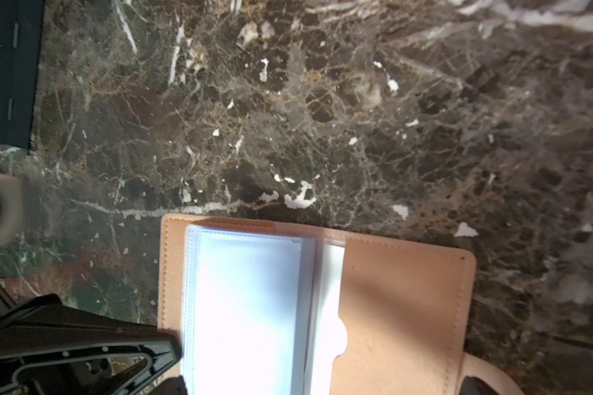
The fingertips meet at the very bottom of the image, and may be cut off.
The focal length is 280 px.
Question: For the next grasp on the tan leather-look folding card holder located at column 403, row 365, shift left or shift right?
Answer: Right.

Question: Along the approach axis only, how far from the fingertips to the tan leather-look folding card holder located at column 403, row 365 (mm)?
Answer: Roughly 26 mm.

